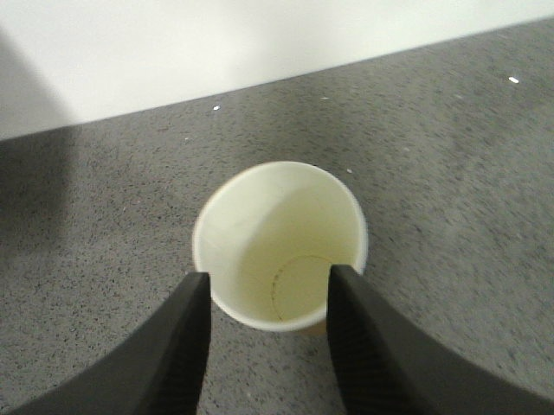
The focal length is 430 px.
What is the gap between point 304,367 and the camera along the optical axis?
12.21 inches

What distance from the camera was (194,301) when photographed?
0.096 meters

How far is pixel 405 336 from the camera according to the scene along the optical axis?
0.082 m

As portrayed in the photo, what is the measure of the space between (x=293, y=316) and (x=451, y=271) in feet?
0.392

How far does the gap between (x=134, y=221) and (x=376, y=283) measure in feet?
0.742

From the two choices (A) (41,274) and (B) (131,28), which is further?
(A) (41,274)

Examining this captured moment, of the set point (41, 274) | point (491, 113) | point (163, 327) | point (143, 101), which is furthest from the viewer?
point (143, 101)

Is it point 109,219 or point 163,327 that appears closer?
point 163,327

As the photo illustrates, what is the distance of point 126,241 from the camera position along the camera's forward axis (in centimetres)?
39.7

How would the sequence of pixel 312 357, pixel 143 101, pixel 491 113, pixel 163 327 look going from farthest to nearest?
pixel 143 101, pixel 491 113, pixel 312 357, pixel 163 327

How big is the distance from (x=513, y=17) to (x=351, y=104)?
168 mm

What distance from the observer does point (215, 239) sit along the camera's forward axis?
238 millimetres

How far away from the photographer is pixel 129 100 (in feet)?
1.479

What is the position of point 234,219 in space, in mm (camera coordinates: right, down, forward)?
(-18, 17, 247)

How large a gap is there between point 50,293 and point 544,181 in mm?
421

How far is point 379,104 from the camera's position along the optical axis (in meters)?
0.394

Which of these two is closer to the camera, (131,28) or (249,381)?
(249,381)

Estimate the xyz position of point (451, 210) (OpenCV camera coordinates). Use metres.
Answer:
(0.144, 0.016, 0.333)

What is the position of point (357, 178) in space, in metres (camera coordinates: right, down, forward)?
(0.079, -0.010, 0.365)

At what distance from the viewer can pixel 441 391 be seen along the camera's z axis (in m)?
0.064

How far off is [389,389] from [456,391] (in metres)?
0.011

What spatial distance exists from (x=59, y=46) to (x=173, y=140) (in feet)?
0.426

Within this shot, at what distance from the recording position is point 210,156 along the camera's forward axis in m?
0.419
